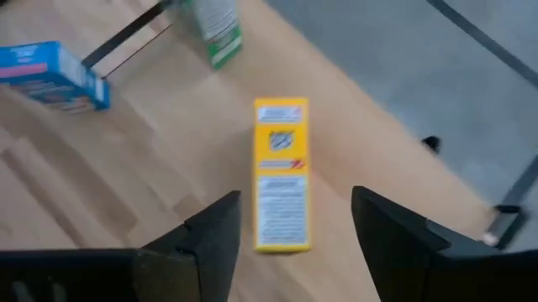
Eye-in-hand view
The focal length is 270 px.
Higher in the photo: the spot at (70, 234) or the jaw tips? the jaw tips
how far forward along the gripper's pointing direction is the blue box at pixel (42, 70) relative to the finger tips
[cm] 23.8 centimetres
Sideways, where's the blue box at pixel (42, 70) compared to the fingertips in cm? left by 28.8 centimetres
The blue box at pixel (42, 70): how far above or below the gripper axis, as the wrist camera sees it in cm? up by 3.3 centimetres
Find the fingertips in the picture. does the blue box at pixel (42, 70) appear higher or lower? higher
